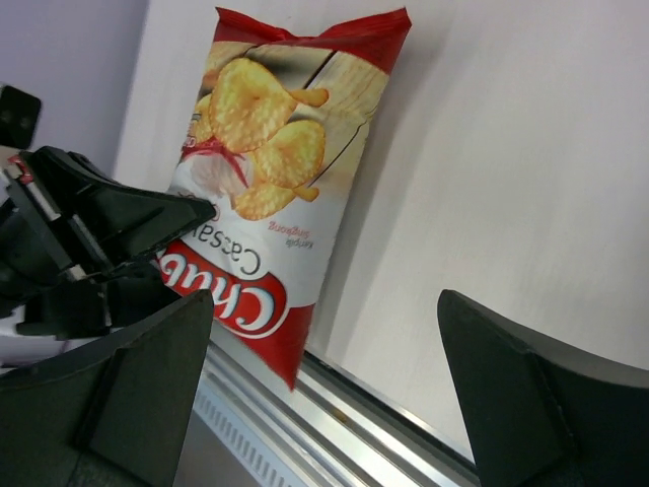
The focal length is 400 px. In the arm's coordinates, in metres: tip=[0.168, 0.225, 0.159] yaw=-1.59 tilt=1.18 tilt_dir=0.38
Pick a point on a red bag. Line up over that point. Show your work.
Red bag: pixel (287, 101)
Where the gripper would land: (484, 300)
Error right in the picture ≈ -0.074 m
Error up in the picture ≈ 0.126 m
Picture right, in the arm's axes = (cos(yaw), sin(yaw)) = (cos(-1.59), sin(-1.59)) = (-0.019, -1.000)
Picture up, in the arm's axes = (-sin(yaw), cos(yaw)) = (1.000, -0.019)
Move = error right × picture right + error up × picture up = -0.074 × (-0.019, -1.000) + 0.126 × (1.000, -0.019) = (0.127, 0.072) m
Target = tip + move = (0.168, 0.225) + (0.127, 0.072) = (0.295, 0.297) m
Distance to move = √(0.127² + 0.072²) = 0.146 m
Already lined up (within 0.02 m)? 0.146 ≥ 0.02, so no
